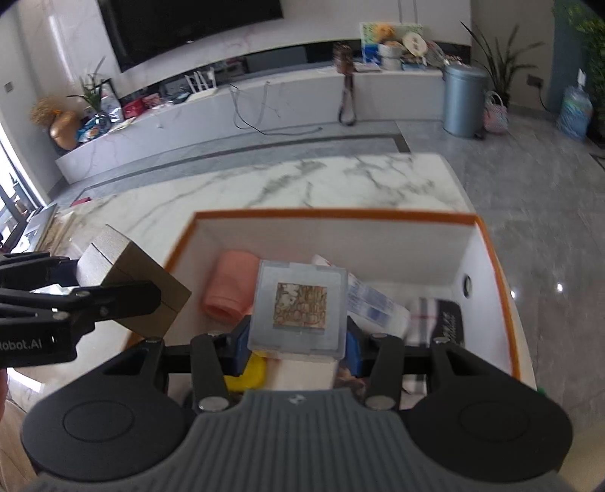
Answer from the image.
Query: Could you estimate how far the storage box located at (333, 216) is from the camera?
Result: 0.261 meters
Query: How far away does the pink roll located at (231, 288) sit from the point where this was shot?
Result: 0.299 meters
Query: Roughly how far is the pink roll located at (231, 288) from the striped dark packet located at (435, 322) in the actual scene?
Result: 0.219 meters
